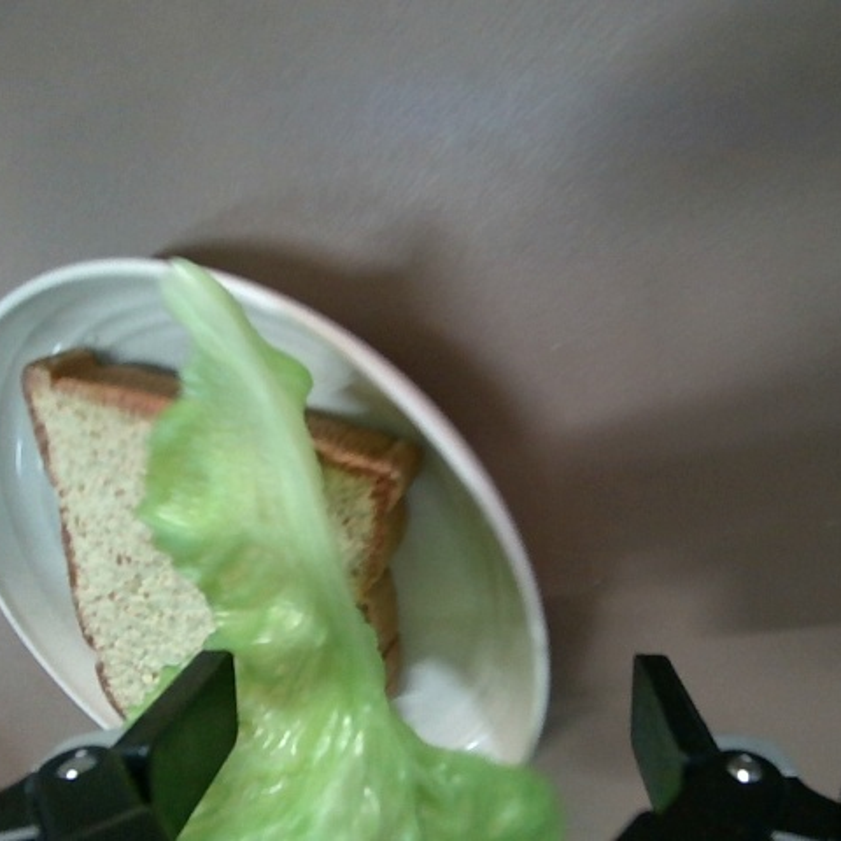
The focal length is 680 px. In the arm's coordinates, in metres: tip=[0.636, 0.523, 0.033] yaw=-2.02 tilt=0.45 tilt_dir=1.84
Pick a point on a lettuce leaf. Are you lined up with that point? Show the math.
Lettuce leaf: pixel (328, 763)
Spot straight below the gripper: (441, 670)
Gap right in the picture: about -0.014 m
Gap up in the picture: about -0.005 m
Picture right, in the arm's axes = (cos(yaw), sin(yaw)) = (cos(-2.02), sin(-2.02)) = (-0.434, -0.901)
Picture up, in the arm's axes = (-sin(yaw), cos(yaw)) = (0.901, -0.434)
Move = gap right * picture right + gap up * picture up = -0.014 * (-0.434, -0.901) + (-0.005) * (0.901, -0.434) = (0.002, 0.015) m
New position = tip + move = (0.636, 0.523) + (0.002, 0.015) = (0.638, 0.538) m
Length of the move = sqrt(0.002^2 + 0.015^2) = 0.015 m
Lined up (within 0.02 m)? 0.015 < 0.02, so yes
